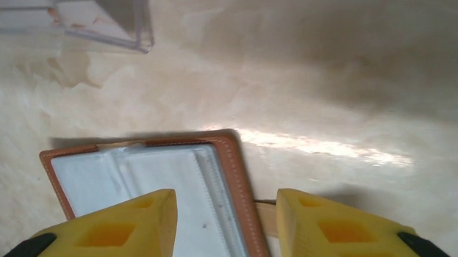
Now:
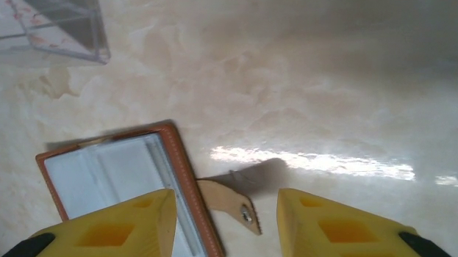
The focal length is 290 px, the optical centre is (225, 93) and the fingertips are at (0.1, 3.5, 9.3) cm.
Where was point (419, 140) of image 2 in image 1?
out of view
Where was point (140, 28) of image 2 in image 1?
[202, 10]
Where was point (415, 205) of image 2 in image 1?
out of view
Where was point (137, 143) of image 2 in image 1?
[182, 154]
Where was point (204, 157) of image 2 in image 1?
[270, 178]
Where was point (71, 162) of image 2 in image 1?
[88, 166]
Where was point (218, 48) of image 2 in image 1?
[320, 47]
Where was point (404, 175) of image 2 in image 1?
out of view
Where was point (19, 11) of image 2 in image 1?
out of view
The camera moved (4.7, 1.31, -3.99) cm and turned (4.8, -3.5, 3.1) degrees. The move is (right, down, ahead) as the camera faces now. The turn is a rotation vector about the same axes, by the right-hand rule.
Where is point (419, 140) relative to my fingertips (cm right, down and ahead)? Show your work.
Same point in image 1: out of view, so can't triangulate
Estimated depth ~ 12.3 cm
Right of the camera = (x - centre x) * depth / focal length = (419 - 225) * 12.3 / 290 = 8.2 cm
Down from the camera = (y - centre y) * depth / focal length = (140 - 93) * 12.3 / 290 = 2.0 cm
Offset = (right, down, depth) - fingertips = (8.2, 2.0, 12.3) - (0.1, 3.5, 9.3) = (8.1, -1.5, 3.0) cm
Would the fingertips close on that exact spot? no
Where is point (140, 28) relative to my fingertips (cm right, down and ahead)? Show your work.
Same point in image 1: (202, 10)
Lens distortion: small
Corrected for the turn = (202, 10) rotated by (-4.8, 3.5, -3.1) degrees = (216, 37)
Parallax in x = 216 - 140 = 76 px
Pixels from centre = 216 - 225 = -9 px
Depth = (focal length * move right - pixels from centre * move ahead) / parallax = (290 * 4.7 - (-9) * (-3.99)) / 76 = (1363 - 35.91) / 76 = 1327.09 / 76 = 17.5 cm
Right of the camera = (x - centre x) * depth / focal length = (140 - 225) * 17.5 / 290 = -5.1 cm
Down from the camera = (y - centre y) * depth / focal length = (28 - 93) * 17.5 / 290 = -3.9 cm
Offset = (right, down, depth) - fingertips = (-5.1, -3.9, 17.5) - (0.1, 3.5, 9.3) = (-5.2, -7.4, 8.2) cm
Would the fingertips close on that exact spot? no
